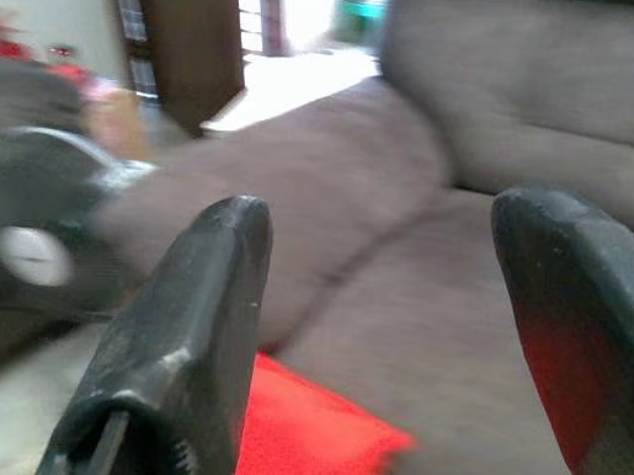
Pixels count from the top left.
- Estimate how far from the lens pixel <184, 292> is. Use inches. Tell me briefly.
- The camera sees pixel <184, 292> at a depth of 2.5 inches.
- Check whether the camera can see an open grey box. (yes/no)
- no
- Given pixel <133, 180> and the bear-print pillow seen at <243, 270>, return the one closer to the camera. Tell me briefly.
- This image doesn't seem to have a bear-print pillow in it.
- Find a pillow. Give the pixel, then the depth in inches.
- <308, 443>, 18.0 inches
